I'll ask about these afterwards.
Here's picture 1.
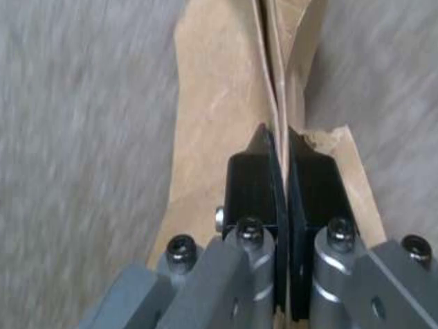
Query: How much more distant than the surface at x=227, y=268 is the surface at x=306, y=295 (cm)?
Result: 2 cm behind.
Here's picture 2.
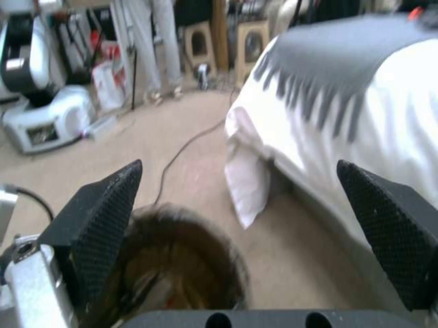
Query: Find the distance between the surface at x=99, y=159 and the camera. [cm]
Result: 161 cm or so.
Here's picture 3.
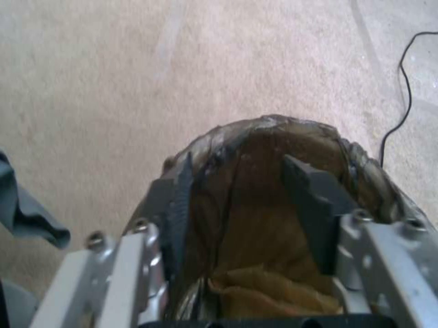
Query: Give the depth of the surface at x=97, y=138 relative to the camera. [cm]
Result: I'd estimate 47 cm.
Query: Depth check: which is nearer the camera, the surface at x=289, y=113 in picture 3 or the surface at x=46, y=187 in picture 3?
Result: The surface at x=46, y=187 in picture 3 sits closer.
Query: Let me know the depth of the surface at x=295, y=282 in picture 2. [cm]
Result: Around 77 cm.
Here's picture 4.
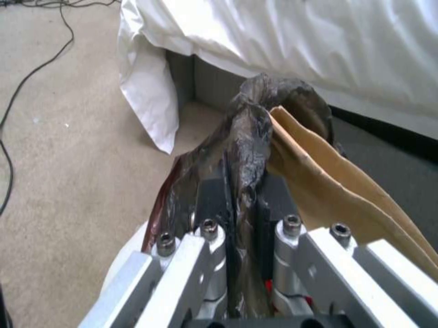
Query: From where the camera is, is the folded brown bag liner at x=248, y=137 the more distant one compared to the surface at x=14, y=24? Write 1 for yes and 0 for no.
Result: 0
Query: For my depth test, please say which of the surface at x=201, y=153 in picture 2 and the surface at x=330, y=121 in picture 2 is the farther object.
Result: It would be the surface at x=201, y=153 in picture 2.
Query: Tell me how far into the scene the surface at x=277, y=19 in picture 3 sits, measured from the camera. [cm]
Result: The depth is 79 cm.
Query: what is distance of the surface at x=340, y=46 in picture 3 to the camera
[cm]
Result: 81 cm, roughly.
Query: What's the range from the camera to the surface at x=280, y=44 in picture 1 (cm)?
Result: It's about 14 cm away.
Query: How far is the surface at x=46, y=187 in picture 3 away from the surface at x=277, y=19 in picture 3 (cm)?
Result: It's about 77 cm.
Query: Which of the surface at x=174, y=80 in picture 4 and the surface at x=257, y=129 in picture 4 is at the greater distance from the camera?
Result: I think the surface at x=174, y=80 in picture 4.
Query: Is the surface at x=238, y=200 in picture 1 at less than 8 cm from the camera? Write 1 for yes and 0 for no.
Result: 0
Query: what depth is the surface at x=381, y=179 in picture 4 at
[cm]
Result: Roughly 65 cm.
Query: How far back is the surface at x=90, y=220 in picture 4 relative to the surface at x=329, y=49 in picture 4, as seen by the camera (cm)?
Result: My estimate is 13 cm.
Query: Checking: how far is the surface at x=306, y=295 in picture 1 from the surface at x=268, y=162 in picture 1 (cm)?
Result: I'd say 4 cm.
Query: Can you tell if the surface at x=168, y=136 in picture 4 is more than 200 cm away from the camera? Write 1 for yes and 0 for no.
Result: 0
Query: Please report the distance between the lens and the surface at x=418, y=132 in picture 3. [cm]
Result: Close to 71 cm.
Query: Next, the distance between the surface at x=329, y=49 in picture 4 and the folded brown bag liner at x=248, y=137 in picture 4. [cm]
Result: Around 49 cm.
